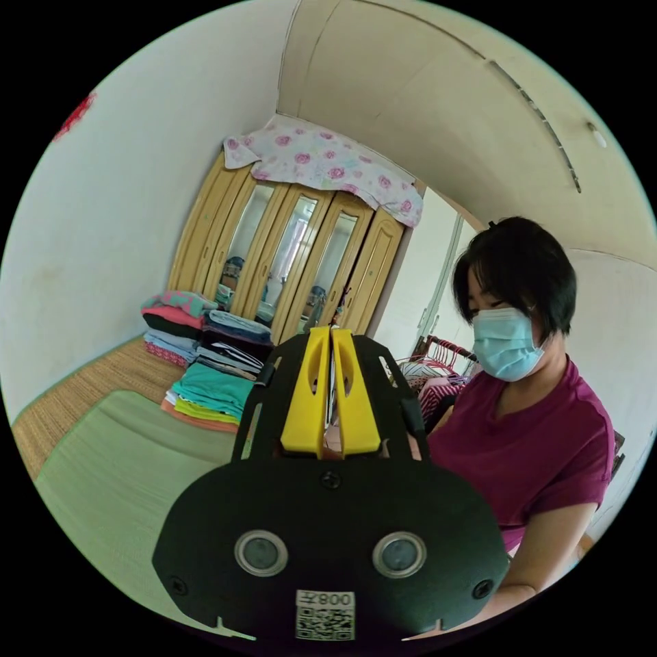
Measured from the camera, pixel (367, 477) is 2 inches away.
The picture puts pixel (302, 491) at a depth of 2 inches.
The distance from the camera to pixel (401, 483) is 2 inches.
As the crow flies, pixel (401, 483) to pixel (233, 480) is 2 inches.
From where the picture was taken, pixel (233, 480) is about 2 inches away.
